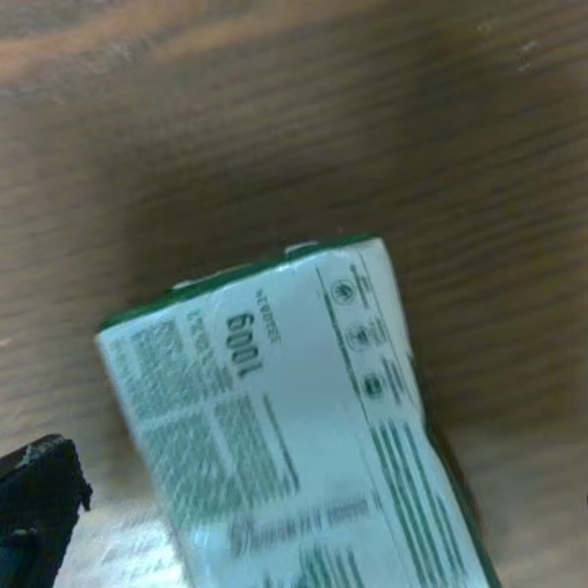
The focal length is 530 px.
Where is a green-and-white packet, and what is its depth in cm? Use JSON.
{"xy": [276, 433], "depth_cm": 9.0}
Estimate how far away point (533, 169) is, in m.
0.125
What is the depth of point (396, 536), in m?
0.091
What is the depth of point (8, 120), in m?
0.123
